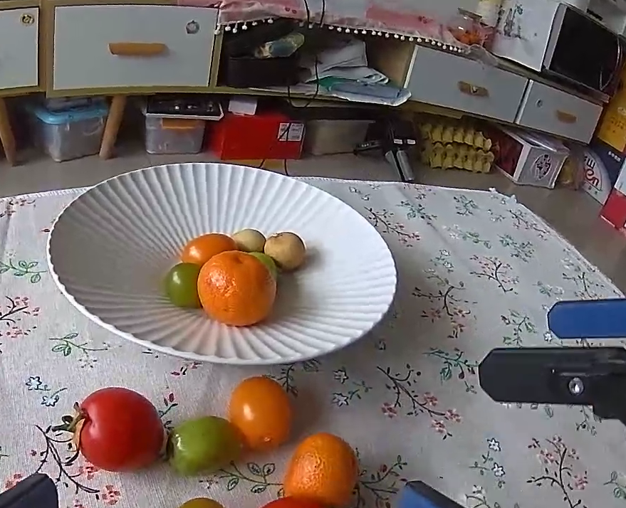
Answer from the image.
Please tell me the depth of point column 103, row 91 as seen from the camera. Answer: approximately 1.09 metres
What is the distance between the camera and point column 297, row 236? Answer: approximately 0.34 metres
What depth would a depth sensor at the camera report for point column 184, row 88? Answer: approximately 1.17 metres
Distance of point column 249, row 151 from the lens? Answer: approximately 1.34 metres
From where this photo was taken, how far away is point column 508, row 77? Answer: approximately 1.54 metres
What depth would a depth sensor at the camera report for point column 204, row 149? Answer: approximately 1.34 metres
